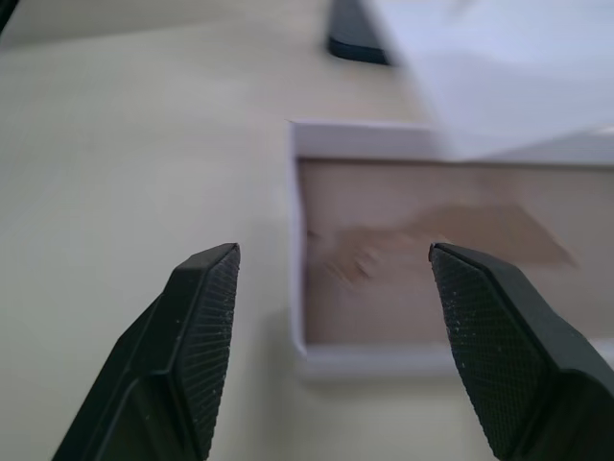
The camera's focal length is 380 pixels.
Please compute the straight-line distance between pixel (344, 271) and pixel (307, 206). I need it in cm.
Straight line: 3.1 centimeters.
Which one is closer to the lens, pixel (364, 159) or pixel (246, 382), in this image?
Pixel (246, 382) is in front.
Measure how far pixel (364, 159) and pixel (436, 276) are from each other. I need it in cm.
Estimated: 7.5 centimeters.
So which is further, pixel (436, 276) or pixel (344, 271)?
Pixel (344, 271).
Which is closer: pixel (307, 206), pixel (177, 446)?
Going with pixel (177, 446).
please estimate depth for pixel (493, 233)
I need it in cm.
Its depth is about 14.8 centimeters.
